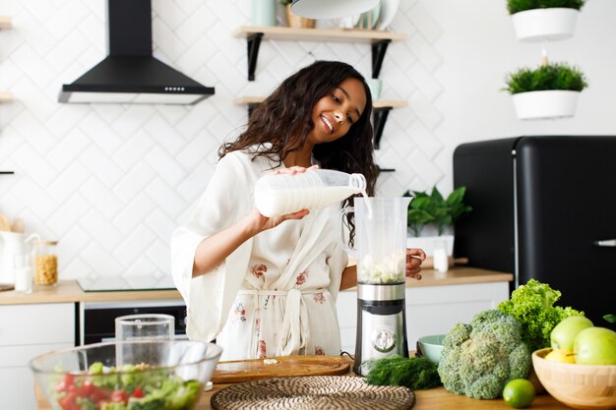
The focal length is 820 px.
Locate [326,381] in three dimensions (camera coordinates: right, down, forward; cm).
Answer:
(4, 36, 168)

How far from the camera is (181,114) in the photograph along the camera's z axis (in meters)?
3.78

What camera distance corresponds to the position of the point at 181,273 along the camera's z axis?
199 centimetres

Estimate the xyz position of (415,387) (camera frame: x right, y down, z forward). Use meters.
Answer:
(0.22, 0.37, 1.65)

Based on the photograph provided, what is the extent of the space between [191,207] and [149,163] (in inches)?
11.0

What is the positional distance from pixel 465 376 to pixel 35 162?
102 inches

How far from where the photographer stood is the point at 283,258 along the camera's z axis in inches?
87.4

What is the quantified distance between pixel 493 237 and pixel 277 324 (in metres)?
1.94

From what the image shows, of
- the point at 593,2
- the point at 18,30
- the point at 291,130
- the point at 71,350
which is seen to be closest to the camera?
the point at 71,350

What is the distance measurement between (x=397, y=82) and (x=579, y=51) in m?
1.10

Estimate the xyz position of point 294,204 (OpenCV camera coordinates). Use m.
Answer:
(-0.03, 0.00, 1.68)

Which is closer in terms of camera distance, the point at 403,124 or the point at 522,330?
the point at 522,330

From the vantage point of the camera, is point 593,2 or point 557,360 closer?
point 557,360

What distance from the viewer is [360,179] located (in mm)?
1786

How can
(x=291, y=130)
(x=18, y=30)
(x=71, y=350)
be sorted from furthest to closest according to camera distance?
(x=18, y=30) > (x=291, y=130) > (x=71, y=350)

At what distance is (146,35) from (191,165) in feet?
2.02

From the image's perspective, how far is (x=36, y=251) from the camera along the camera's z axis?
3525 mm

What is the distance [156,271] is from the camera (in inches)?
148

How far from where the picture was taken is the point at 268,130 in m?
2.38

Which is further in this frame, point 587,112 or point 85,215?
point 587,112

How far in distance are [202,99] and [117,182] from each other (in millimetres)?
535

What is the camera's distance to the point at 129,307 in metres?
3.20

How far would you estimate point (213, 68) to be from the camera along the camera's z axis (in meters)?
3.83
